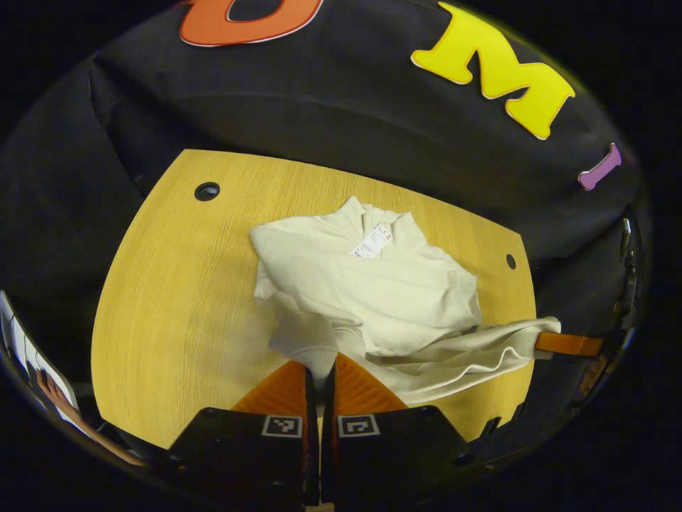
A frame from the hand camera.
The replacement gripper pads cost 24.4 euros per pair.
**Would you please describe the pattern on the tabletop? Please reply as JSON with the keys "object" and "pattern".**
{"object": "tabletop", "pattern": "wood grain"}

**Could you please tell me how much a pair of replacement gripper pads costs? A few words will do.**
24.4 euros per pair

**For this image, determine the depth of the point at [139, 185]. Give it in millimetres.**
The estimated depth of the point at [139, 185] from the camera is 435 mm.

**Between the yellow desk @ [175, 284] and the point at [326, 104], which is further from where the shot was taken?**
Between the point at [326, 104] and the yellow desk @ [175, 284], the one lying at greater depth is the point at [326, 104].

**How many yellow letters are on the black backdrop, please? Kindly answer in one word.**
One

**The yellow desk @ [175, 284] and the point at [326, 99]: distance, in millimetres?**
A straight line from the yellow desk @ [175, 284] to the point at [326, 99] would be 424 mm long.

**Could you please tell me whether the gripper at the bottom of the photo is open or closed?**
The gripper looks closed, pinching part of the garment.

